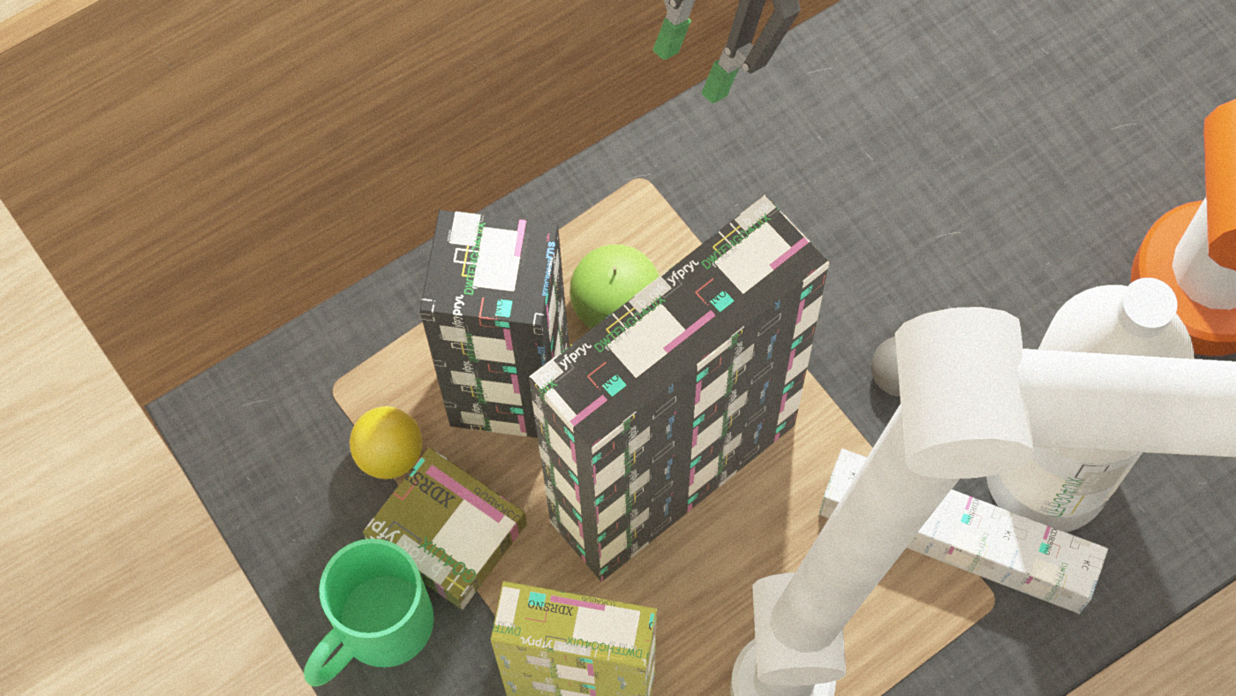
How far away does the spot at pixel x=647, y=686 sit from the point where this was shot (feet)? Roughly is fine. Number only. 4
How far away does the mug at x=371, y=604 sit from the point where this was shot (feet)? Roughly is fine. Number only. 5
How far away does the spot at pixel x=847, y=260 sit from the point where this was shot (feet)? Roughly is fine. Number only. 5
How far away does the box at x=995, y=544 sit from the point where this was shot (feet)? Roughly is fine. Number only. 5
